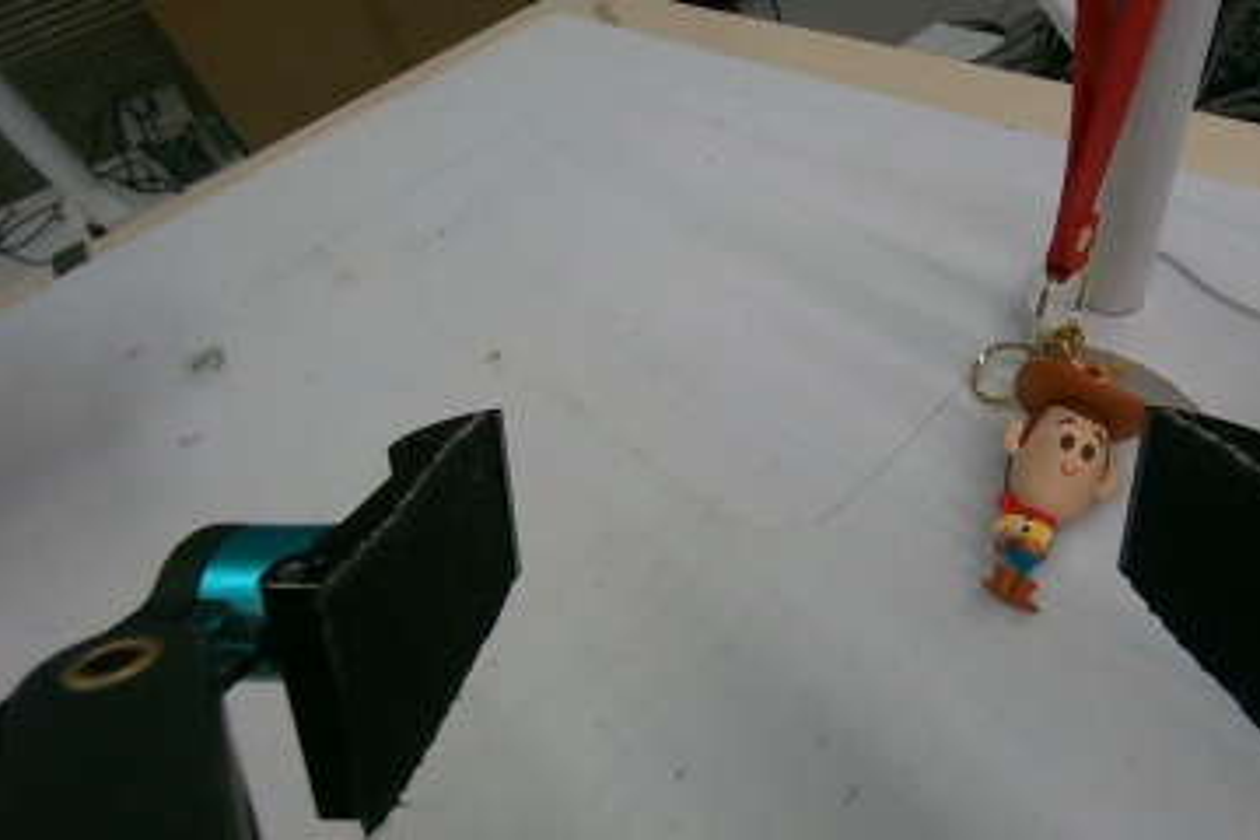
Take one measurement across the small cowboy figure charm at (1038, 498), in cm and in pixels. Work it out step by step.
Real size ≈ 6.8 cm
Opposite edges: (998, 596), (1090, 373)
Apparent size = √((1090 − 998)² + (596 − 373)²) = 241 px
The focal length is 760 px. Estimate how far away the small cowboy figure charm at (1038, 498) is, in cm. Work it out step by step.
Distance = focal length × real size ÷ apparent size = 760 × 6.8 ÷ 241 = 21.4 cm
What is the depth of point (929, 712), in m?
0.19
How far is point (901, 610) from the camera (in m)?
0.21
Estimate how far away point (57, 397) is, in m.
0.37
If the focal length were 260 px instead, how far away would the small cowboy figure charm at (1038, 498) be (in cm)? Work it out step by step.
Distance = focal length × real size ÷ apparent size = 260 × 6.8 ÷ 241 = 7.3 cm
